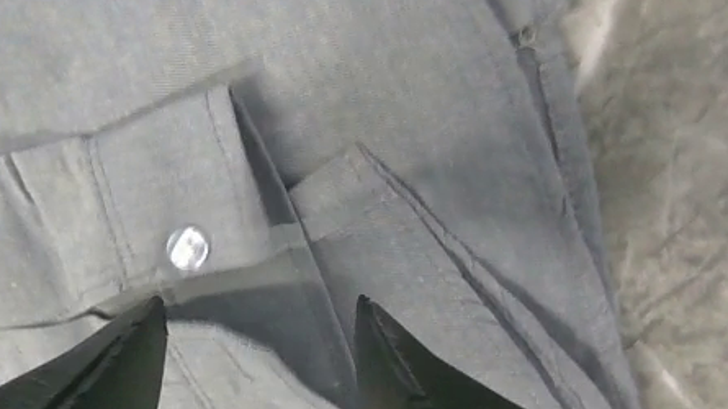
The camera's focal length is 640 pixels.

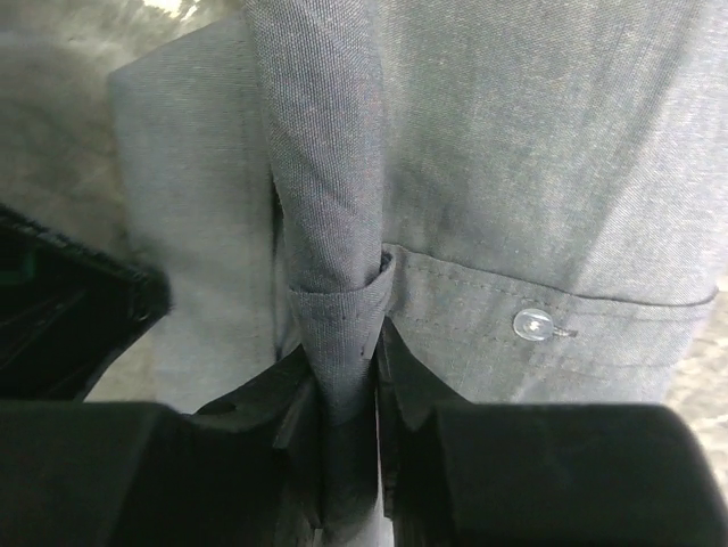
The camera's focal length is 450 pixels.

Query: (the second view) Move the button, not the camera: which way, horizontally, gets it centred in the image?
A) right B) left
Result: B
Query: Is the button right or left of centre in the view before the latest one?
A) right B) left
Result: B
